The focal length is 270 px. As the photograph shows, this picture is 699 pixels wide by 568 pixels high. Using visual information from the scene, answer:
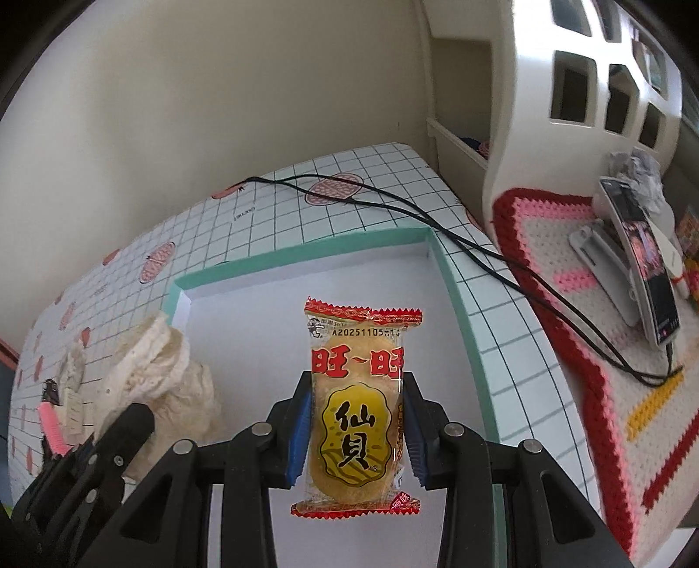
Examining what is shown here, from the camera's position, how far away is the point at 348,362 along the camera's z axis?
0.10 metres

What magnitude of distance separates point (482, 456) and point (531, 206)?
237 mm

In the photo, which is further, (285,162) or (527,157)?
(285,162)

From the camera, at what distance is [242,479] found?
0.05 metres

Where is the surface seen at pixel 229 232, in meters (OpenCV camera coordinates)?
(-0.148, -0.090, 0.286)

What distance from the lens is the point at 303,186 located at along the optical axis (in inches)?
12.00

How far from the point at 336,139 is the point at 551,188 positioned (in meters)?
0.35

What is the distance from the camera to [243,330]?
198 millimetres

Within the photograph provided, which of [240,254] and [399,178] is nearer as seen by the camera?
[240,254]

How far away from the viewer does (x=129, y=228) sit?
16.21 inches

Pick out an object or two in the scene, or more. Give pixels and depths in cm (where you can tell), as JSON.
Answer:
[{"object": "phone", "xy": [642, 258]}, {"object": "rice cracker packet", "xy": [356, 407], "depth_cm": 9.7}, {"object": "scrunchie", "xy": [153, 371], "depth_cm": 11.3}, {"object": "black cable", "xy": [406, 202]}]

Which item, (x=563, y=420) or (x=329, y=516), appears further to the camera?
(x=563, y=420)

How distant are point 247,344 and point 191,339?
0.207 feet

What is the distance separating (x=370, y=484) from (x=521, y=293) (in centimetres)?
17.3

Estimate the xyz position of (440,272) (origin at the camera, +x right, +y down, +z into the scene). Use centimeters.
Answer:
(6.3, -2.6, 19.0)

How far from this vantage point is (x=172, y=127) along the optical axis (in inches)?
11.71

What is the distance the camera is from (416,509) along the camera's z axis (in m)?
0.09

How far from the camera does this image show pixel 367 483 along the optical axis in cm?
8.9
